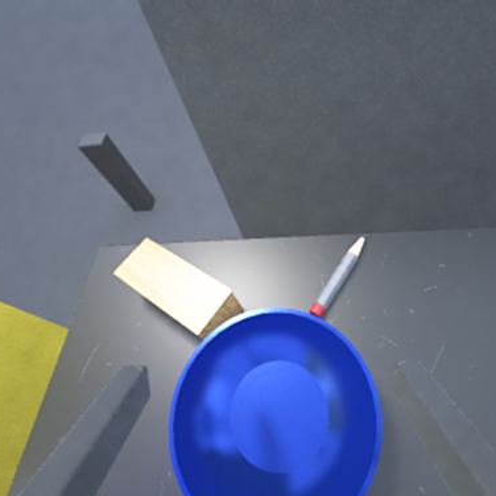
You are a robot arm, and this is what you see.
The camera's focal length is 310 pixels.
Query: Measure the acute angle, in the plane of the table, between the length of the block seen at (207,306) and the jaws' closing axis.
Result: 35°.
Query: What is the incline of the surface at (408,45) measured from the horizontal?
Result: 90°.
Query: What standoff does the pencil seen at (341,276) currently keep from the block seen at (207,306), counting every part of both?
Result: 5.6 centimeters.
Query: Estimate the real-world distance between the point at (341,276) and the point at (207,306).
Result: 11.1 centimeters.
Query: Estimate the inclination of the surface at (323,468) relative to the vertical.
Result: 51°.
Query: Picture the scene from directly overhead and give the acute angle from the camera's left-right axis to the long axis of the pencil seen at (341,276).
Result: 52°.
